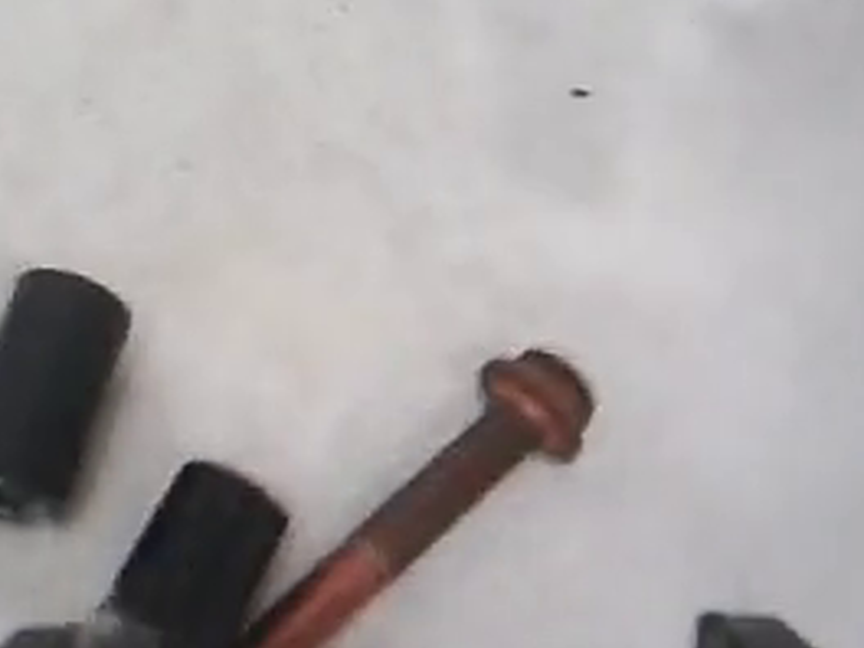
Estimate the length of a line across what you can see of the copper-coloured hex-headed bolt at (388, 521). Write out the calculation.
Actual size ≈ 6.4 cm
Edge pixels: (251, 631), (577, 373)
Apparent size = sqrt((577 - 251)^2 + (631 - 373)^2) = 416 px
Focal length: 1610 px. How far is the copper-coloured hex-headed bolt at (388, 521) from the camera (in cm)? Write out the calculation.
Distance from the camera = focal length * actual size / apparent size = 1610 * 6.4 / 416 = 24.8 cm
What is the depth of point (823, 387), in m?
0.267
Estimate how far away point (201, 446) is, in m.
0.232
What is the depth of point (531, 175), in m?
0.265
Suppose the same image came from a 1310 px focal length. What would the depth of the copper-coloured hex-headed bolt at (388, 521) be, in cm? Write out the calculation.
Distance from the camera = focal length * actual size / apparent size = 1310 * 6.4 / 416 = 20.2 cm
